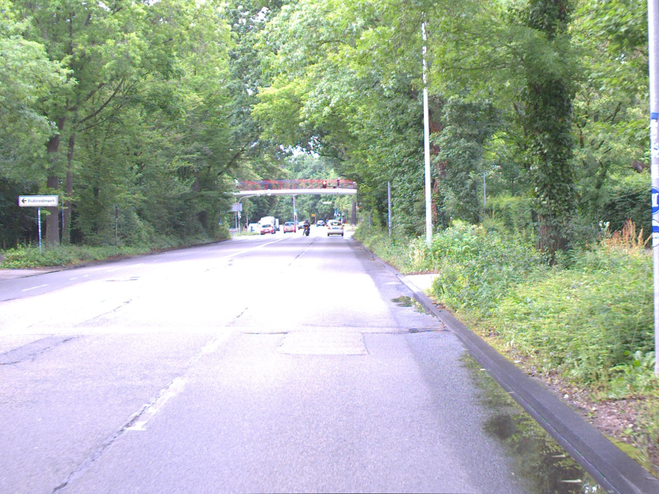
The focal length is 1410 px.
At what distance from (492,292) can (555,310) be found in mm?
4509

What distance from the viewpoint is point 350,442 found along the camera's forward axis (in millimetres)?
9458

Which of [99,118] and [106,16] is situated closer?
[106,16]

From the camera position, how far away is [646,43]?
12313mm

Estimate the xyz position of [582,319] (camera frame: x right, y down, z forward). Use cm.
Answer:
(227, 65, 1265)

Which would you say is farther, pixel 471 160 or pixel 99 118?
pixel 99 118

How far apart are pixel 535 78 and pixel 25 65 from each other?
926 inches

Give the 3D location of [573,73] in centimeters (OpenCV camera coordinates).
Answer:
(329, -232, 1900)

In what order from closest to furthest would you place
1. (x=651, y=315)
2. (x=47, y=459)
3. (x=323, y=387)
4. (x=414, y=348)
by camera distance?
(x=47, y=459) → (x=651, y=315) → (x=323, y=387) → (x=414, y=348)

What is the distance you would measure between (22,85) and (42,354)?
2937 centimetres

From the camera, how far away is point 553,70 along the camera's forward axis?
19082mm

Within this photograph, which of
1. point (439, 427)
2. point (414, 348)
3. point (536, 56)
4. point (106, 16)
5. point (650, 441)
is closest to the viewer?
point (650, 441)

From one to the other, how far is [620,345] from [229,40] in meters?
51.3

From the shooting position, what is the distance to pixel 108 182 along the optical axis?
222 ft

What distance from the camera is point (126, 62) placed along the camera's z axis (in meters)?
54.0

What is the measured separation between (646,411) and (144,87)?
197 ft

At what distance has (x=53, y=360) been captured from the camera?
48.2 ft

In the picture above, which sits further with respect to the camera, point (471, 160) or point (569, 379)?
point (471, 160)

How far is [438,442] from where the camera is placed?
9.59 meters

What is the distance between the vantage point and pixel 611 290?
1291 centimetres

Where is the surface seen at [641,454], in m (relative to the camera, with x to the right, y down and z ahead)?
(1.83, 1.21, 8.27)

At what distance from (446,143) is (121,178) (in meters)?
31.0

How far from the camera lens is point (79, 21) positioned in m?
58.4
